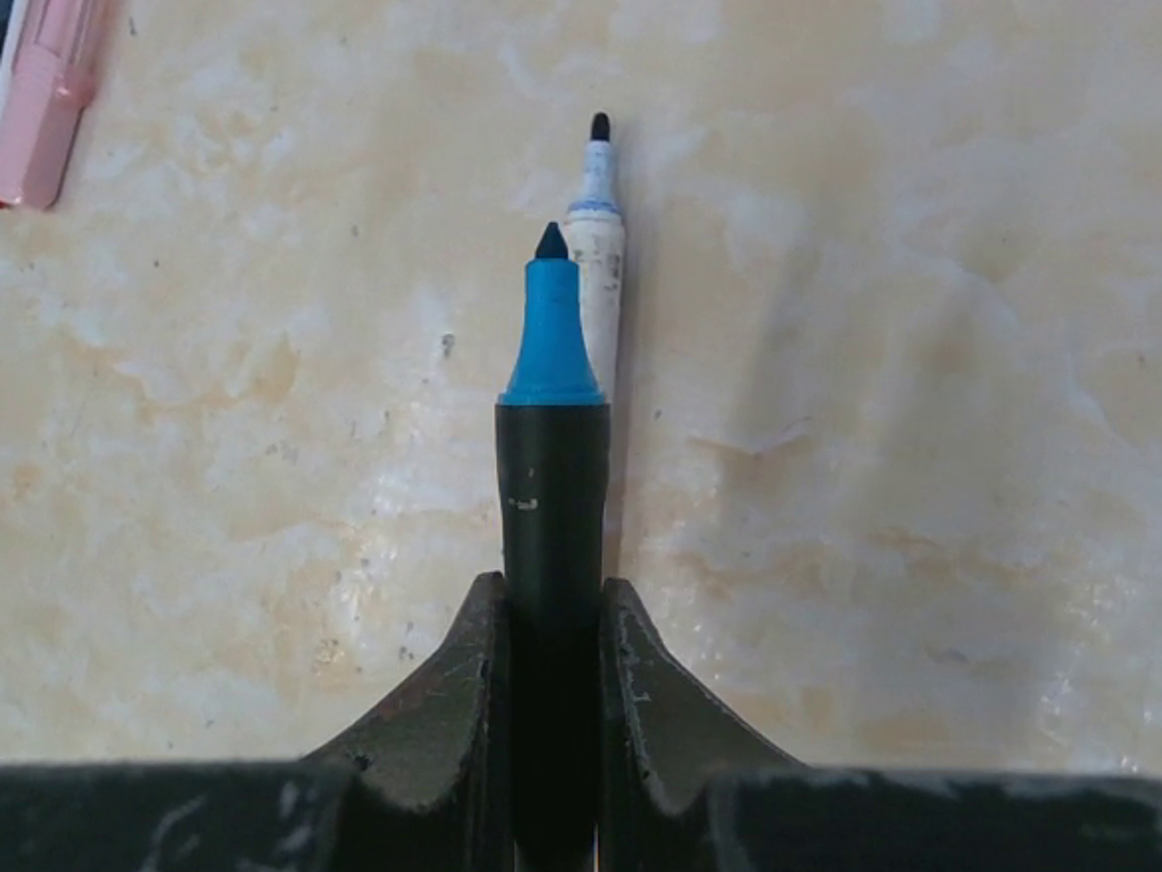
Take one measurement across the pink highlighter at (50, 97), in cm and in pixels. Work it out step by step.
Real size ≈ 2.3 cm
Endpoints: (11, 90), (85, 104)
Apparent size = √((85 − 11)² + (104 − 90)²) = 75 px
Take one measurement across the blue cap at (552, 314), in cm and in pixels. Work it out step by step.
Real size ≈ 2.1 cm
Endpoints: (552, 259), (552, 404)
Apparent size = 404 − 259 = 145 px
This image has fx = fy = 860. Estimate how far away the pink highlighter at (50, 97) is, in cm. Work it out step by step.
Distance from the camera = focal length × real size ÷ apparent size = 860 × 2.3 ÷ 75 = 26.4 cm
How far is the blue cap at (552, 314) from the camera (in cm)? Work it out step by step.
Distance from the camera = focal length × real size ÷ apparent size = 860 × 2.1 ÷ 145 = 12.5 cm
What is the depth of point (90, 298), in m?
0.276
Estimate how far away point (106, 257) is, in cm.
27.3
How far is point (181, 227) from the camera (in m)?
0.261
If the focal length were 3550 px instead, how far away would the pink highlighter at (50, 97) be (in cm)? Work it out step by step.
Distance from the camera = focal length × real size ÷ apparent size = 3550 × 2.3 ÷ 75 = 108.9 cm
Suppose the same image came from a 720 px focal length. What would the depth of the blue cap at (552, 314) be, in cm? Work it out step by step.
Distance from the camera = focal length × real size ÷ apparent size = 720 × 2.1 ÷ 145 = 10.4 cm
